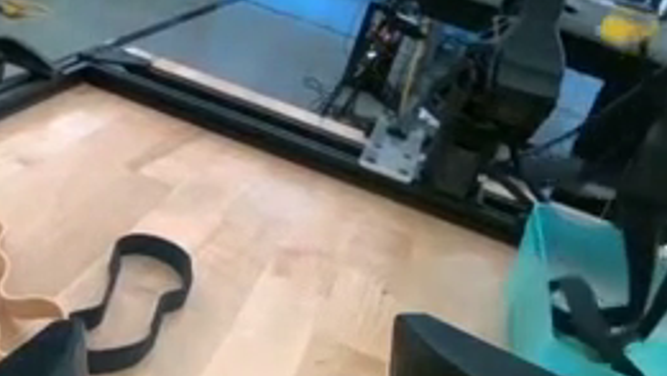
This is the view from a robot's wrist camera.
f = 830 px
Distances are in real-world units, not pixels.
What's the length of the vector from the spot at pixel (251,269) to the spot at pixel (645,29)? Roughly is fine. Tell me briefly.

Looks like 1013 millimeters.

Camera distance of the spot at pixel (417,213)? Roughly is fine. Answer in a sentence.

The depth is 762 millimeters.

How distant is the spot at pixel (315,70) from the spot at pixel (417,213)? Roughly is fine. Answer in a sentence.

It comes to 3316 millimeters.

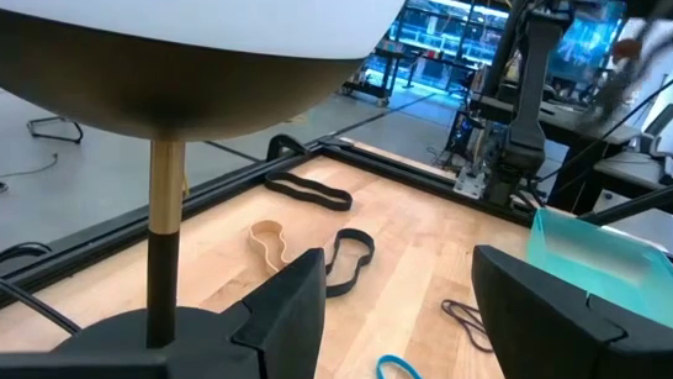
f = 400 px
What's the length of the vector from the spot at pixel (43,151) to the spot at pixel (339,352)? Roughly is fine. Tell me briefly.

Looks like 2793 millimeters.

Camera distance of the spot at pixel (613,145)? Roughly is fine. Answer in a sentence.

The depth is 1143 millimeters.

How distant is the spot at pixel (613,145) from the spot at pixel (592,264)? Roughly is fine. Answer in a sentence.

It comes to 726 millimeters.

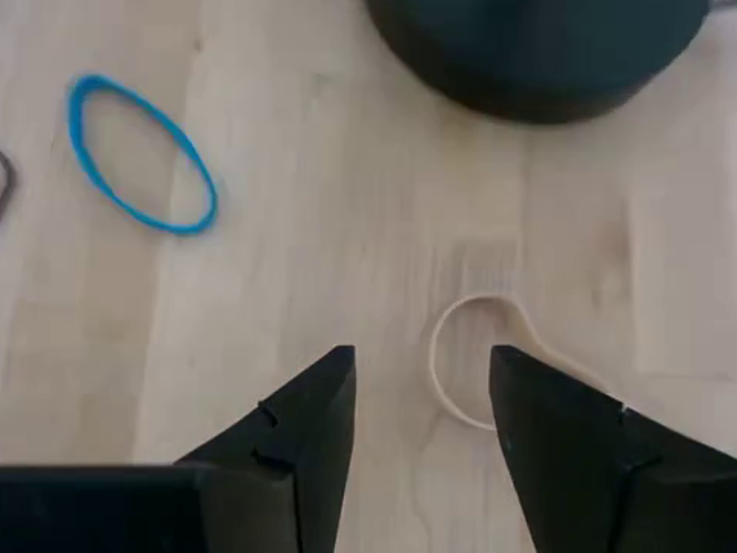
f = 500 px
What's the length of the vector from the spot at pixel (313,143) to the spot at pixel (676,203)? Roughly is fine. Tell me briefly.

Looks like 155 millimeters.

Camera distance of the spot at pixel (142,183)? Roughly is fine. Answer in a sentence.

The depth is 188 millimeters.

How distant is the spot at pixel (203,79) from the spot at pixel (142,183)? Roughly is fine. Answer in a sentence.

It comes to 50 millimeters.

